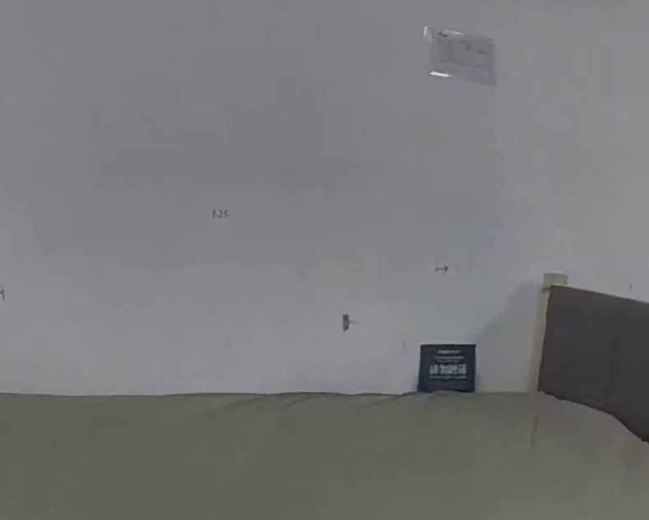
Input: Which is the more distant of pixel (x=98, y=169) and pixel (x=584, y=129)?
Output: pixel (x=584, y=129)
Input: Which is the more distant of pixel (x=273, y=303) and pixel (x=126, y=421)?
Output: pixel (x=273, y=303)
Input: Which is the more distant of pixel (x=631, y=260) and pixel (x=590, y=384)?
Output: pixel (x=631, y=260)
